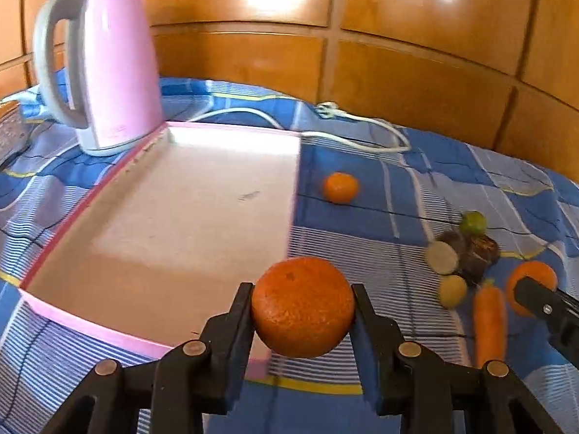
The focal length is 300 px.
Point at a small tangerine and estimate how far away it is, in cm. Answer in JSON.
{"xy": [340, 187], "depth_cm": 30.5}
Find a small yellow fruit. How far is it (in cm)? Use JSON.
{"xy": [452, 290], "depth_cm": 21.4}
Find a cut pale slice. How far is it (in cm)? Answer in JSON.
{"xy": [442, 258], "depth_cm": 24.3}
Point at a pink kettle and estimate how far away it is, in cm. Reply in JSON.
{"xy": [107, 67], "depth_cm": 28.3}
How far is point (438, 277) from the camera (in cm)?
24.7
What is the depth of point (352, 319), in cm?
10.2
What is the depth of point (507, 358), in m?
0.17
